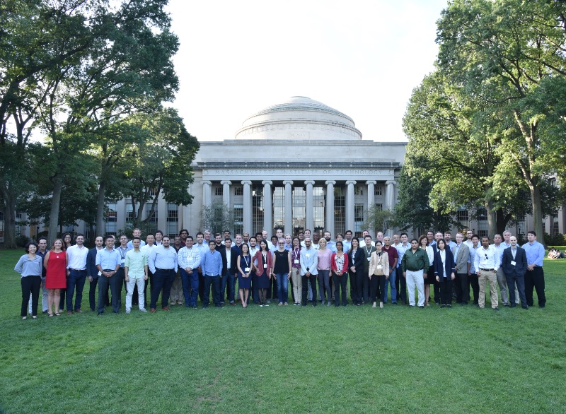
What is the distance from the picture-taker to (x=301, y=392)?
5.94 m

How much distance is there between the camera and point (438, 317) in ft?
34.5

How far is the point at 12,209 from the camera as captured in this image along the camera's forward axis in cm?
3262

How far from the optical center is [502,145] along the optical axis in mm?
27406

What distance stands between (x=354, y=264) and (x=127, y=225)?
44044mm

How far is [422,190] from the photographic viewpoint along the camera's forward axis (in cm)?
4219

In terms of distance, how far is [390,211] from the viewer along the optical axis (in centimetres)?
4641

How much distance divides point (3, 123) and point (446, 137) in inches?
1227

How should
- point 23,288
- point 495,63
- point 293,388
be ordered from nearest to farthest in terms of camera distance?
point 293,388, point 23,288, point 495,63

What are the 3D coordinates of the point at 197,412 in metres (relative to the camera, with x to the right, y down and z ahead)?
(-1.09, 2.65, 5.34)

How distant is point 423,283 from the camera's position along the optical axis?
1184cm

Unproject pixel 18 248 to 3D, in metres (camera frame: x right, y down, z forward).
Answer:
(-22.77, 3.57, 35.88)

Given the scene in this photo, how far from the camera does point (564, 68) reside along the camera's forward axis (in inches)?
929

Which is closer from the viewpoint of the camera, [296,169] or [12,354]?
[12,354]

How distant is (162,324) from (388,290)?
8206 millimetres

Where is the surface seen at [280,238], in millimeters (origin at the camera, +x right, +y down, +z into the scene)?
(-79, 1003, 13258)

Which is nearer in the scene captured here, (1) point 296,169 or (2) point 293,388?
(2) point 293,388

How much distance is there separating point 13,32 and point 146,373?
68.5ft

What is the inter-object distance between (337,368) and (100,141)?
2290cm

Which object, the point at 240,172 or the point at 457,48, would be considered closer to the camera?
the point at 457,48

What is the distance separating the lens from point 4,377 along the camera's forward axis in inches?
257

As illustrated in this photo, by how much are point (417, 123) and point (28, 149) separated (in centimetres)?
2732

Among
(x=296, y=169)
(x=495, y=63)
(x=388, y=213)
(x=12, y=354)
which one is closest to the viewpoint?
(x=12, y=354)
